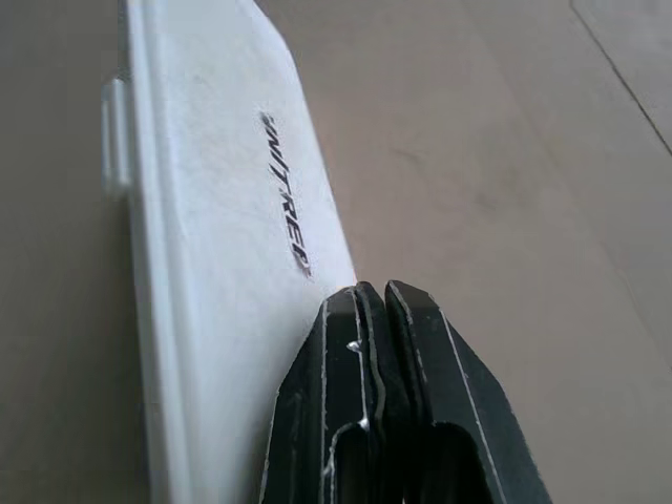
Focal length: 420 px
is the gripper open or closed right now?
closed, or very nearly
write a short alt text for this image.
black gripper fingers beside a white object with dark lettering, over a plain brownish surface.
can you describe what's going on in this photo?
a black gripper with its two fingers together points into the view from the bottom. next to it is a white object with a long flat face and dark, slightly worn lettering. the background is a plain brownish-grey surface with a thin dark line near the top right corner.
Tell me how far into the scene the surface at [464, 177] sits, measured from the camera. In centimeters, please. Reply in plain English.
Approximately 16.8 centimeters.
